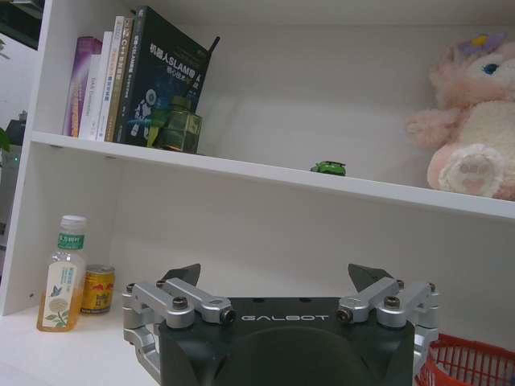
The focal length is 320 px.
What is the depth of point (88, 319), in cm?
61.9
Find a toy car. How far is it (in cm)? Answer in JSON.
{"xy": [329, 168], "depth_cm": 44.3}
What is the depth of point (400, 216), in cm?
59.4
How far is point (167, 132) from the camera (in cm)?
61.3
